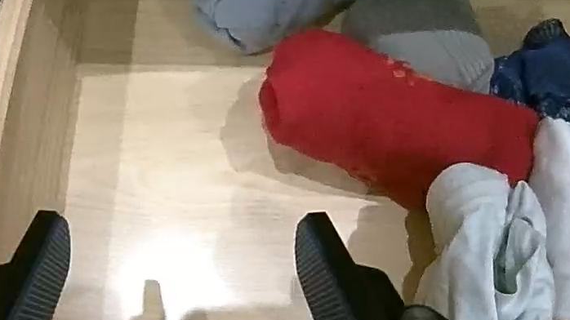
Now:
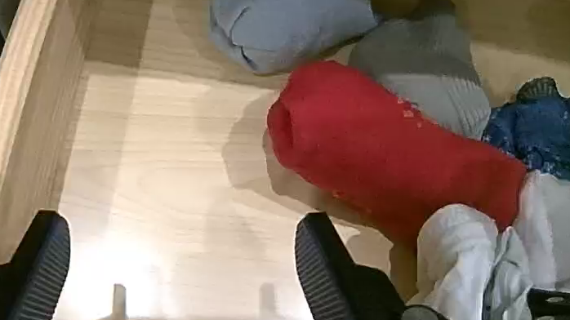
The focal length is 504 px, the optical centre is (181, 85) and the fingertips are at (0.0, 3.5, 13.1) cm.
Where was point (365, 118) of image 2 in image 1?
[353, 84]
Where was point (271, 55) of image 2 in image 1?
[256, 33]
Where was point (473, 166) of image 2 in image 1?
[476, 121]
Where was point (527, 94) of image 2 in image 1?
[534, 39]
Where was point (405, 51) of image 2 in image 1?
[396, 10]
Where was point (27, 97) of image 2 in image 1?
[9, 106]
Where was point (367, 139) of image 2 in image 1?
[357, 105]
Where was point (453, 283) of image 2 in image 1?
[460, 247]
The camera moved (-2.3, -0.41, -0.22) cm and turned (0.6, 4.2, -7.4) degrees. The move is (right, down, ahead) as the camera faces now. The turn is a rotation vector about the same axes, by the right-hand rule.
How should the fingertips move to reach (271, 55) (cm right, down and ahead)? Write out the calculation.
Match in image 1: (256, 33)
Lens distortion: small
With the camera's turn undone = (256, 33) rotated by (-0.6, -4.2, 7.4) degrees = (224, 46)
Disparity in x = 224 − 271 = -47 px
Pixels from centre = 224 − 181 = 43 px
Depth = (focal length × move right − pixels from centre × move ahead) / disparity = (504 × (-2.3) − 43 × (-0.22)) / (-47) = (-1159.2 − (-9.46)) / (-47) = -1149.74 / (-47) = 24.5 cm
Right of the camera = (x − centre x) × depth / focal length = (271 − 181) × 24.5 / 504 = 4.4 cm
Down from the camera = (y − centre y) × depth / focal length = (55 − 85) × 24.5 / 504 = -1.5 cm
Offset = (right, down, depth) − fingertips = (4.4, -1.5, 24.5) − (0.0, 3.5, 13.1) = (4.4, -5.0, 11.4) cm
Between the fingers? no
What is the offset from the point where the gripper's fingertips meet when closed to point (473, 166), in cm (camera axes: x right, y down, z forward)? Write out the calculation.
Match in image 1: (476, 121)
Lens distortion: too large to triangulate
Depth by eye ≈ 19.5 cm
Right of the camera ≈ 12.9 cm
Down from the camera ≈ 3.6 cm
Offset = (right, down, depth) − fingertips = (12.9, 3.6, 19.5) − (0.0, 3.5, 13.1) = (12.9, 0.1, 6.4) cm
Between the fingers? no
